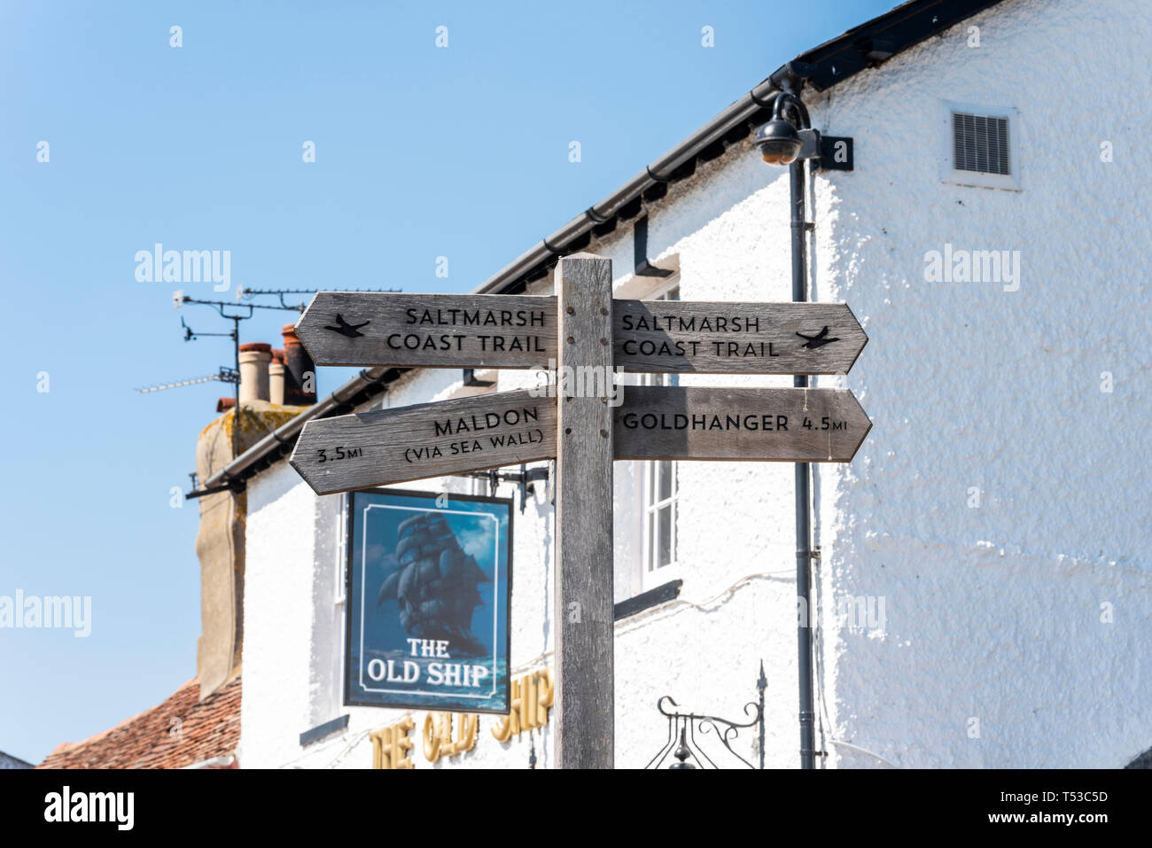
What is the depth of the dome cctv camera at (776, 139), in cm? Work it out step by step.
Edge pixels: (755, 143), (803, 143)
Actual span ≈ 23.2 cm
Span in the image = 803 − 755 = 48 px
Focal length ≈ 1480 px
Distance from the camera = focal length × actual span / span in the image = 1480 × 23.2 / 48 = 715.3 cm
